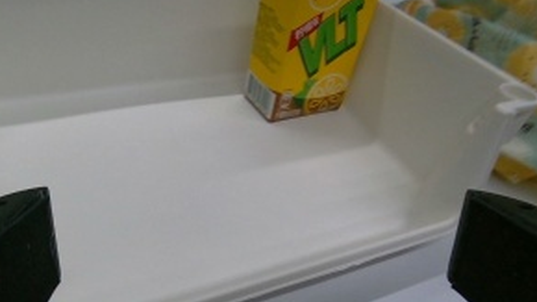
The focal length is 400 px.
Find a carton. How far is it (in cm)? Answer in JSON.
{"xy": [315, 12], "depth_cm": 24.0}
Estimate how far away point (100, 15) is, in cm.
26.2
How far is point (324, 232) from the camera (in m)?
0.22
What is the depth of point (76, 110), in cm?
27.3
